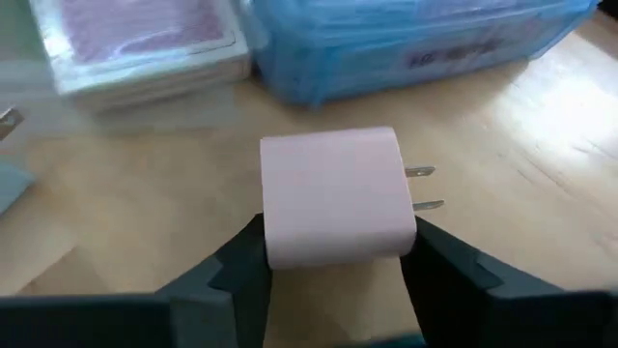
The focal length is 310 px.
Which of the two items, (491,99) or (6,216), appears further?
(491,99)

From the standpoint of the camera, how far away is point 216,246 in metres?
0.10

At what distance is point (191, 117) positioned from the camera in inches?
4.69

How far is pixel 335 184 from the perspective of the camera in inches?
3.33

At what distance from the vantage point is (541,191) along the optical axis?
125mm

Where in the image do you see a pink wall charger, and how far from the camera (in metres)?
[332, 197], 0.083 metres

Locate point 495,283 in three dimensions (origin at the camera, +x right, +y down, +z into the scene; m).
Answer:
(0.036, 0.021, 0.060)

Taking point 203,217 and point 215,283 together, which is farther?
point 203,217

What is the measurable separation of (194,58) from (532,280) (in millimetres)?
115

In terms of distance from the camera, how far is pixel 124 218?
4.06 inches

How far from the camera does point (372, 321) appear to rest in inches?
3.95

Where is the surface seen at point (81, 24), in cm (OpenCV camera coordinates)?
(-7.5, -5.0, 10.2)

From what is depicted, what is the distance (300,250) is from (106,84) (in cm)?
8.3

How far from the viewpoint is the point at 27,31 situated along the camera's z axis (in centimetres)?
12.4

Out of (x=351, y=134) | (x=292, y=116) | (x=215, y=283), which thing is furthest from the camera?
(x=292, y=116)

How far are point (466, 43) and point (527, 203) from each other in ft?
0.22

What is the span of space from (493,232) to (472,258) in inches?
2.18

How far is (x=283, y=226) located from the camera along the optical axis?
80 millimetres
